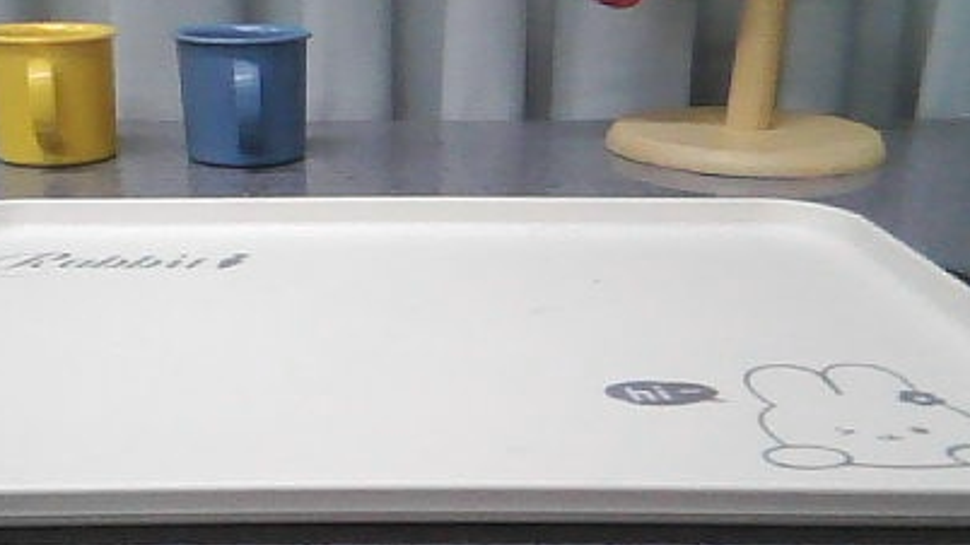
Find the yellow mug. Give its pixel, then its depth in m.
(49, 85), 0.605 m
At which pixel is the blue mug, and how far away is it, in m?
(244, 83), 0.605 m
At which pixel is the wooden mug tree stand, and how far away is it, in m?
(754, 138), 0.663 m
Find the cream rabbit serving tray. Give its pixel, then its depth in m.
(968, 403), 0.343 m
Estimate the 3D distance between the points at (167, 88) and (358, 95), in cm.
12.3
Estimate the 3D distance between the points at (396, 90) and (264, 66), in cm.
22.6
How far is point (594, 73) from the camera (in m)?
0.769
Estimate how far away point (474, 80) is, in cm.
75.9
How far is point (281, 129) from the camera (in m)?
0.634
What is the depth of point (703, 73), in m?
0.823
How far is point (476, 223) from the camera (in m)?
0.503
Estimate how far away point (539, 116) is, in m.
0.832
